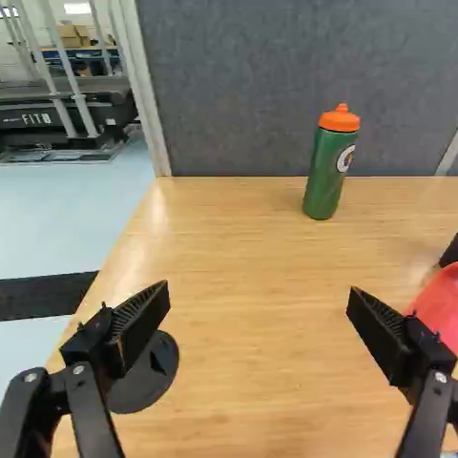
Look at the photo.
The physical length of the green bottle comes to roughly 8.7 inches.
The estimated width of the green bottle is 2.9 inches.
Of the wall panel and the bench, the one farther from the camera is the wall panel.
